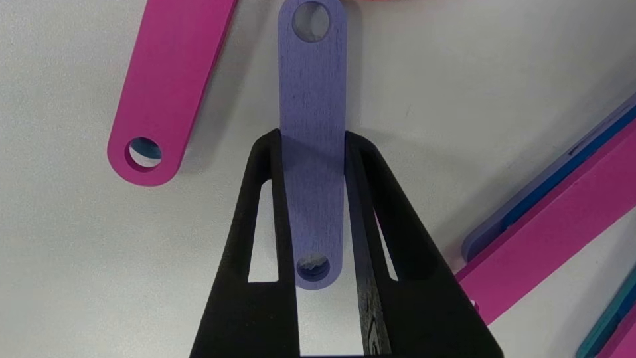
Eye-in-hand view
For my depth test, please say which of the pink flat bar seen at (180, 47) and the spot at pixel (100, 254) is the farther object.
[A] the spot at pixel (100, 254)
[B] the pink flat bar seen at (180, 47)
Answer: A
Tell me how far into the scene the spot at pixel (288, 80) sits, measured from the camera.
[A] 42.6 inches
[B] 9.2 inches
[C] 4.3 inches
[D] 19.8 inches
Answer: C
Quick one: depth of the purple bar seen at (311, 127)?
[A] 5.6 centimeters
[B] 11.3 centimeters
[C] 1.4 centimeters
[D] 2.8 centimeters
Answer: B
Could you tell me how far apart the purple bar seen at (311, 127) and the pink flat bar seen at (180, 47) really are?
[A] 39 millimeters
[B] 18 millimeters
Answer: A
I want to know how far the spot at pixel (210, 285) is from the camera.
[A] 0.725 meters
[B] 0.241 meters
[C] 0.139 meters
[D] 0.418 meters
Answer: C
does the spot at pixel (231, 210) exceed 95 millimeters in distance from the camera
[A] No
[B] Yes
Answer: B
